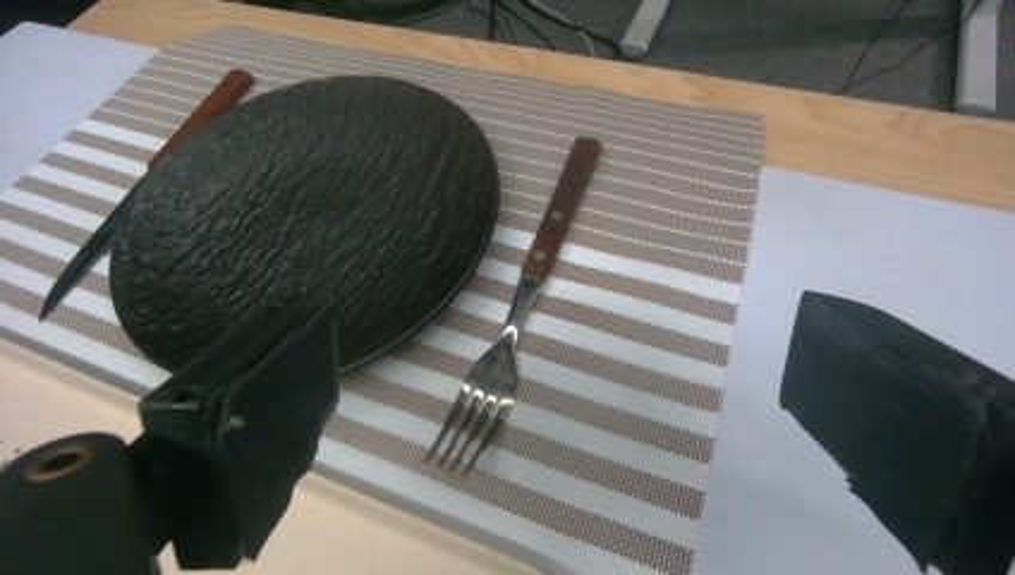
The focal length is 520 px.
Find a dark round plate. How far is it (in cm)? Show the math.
Location: (321, 202)
Opposite edges: (124, 225), (493, 220)
Apparent size = sqrt((493 - 124)^2 + (225 - 220)^2) = 369 px
Real size ≈ 20.4 cm
Distance = focal length * real size / apparent size = 520 * 20.4 / 369 = 28.7 cm
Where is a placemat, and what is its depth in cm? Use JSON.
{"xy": [580, 497], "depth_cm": 21.3}
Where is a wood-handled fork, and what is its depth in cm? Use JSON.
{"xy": [477, 415], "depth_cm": 23.3}
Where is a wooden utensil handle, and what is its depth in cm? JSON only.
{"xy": [582, 159], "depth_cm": 29.7}
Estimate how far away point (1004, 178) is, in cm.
29.8
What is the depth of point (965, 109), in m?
1.115
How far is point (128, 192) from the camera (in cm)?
32.8
